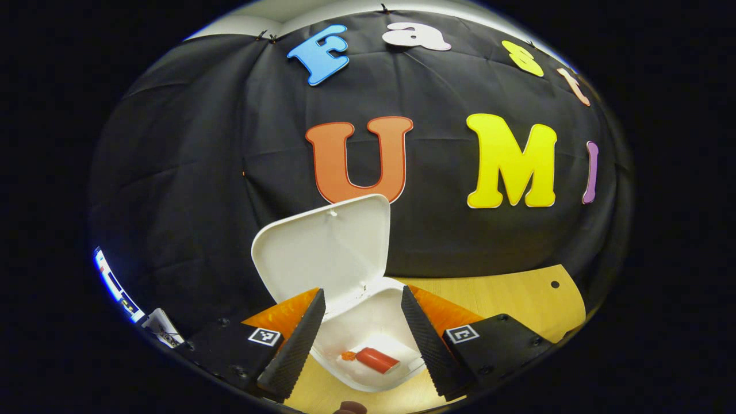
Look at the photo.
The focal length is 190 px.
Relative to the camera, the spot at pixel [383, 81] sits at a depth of 413 millimetres.
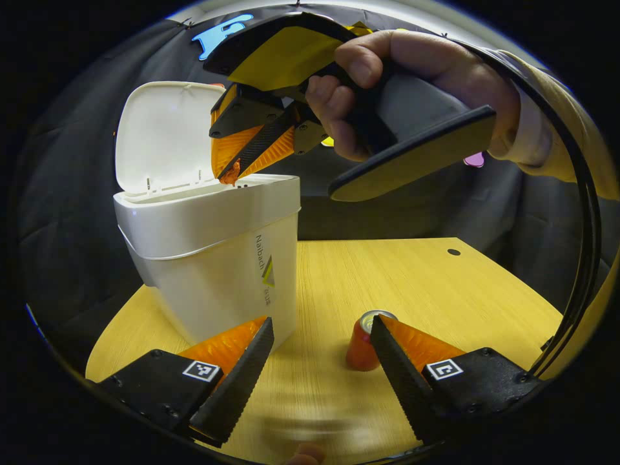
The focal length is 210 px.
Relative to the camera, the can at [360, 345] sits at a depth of 221 millimetres.
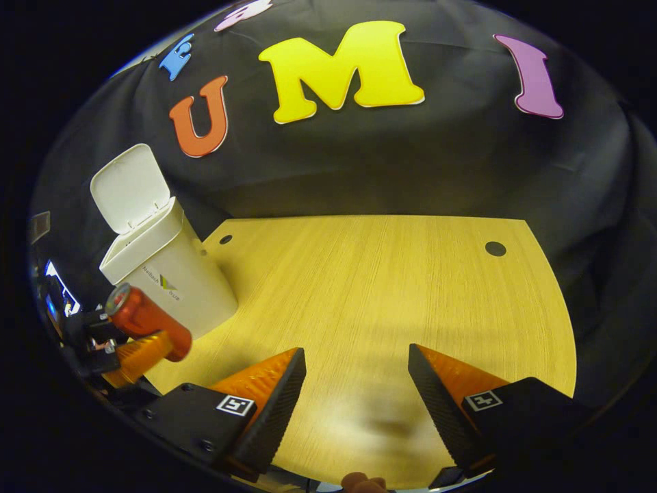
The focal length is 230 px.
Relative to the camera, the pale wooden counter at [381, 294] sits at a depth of 410 millimetres.
